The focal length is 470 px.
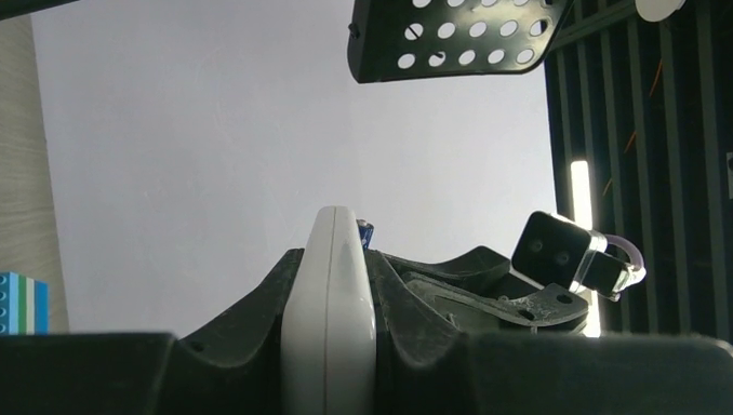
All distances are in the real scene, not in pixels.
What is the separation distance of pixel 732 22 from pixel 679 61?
0.208 metres

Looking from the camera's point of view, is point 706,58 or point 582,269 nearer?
point 582,269

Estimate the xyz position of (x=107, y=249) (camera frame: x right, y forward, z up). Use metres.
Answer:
(-0.414, 0.719, -0.066)

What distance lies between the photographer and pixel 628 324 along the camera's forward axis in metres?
2.333

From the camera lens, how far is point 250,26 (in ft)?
2.573

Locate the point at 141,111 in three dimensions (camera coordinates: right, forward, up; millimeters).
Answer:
(-365, 731, 155)

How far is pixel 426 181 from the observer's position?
0.903 metres

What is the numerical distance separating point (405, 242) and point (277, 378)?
831 millimetres

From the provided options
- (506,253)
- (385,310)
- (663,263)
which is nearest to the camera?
(385,310)

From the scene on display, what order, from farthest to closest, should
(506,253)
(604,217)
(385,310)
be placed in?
(604,217), (506,253), (385,310)

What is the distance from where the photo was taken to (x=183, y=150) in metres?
0.755

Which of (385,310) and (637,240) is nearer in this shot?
(385,310)

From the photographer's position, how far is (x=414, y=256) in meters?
0.900

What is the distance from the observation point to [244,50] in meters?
0.783

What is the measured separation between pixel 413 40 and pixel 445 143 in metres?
0.358

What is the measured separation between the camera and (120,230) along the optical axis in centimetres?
72.5

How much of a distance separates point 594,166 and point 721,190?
0.631 m

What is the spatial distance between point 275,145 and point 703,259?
1.985m

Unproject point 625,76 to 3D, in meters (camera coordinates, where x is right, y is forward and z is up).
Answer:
(1.217, 2.256, 0.621)

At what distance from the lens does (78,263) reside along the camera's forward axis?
27.72 inches

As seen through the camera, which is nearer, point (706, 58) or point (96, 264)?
point (96, 264)

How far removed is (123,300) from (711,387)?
0.825 m

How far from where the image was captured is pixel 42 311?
0.514 meters
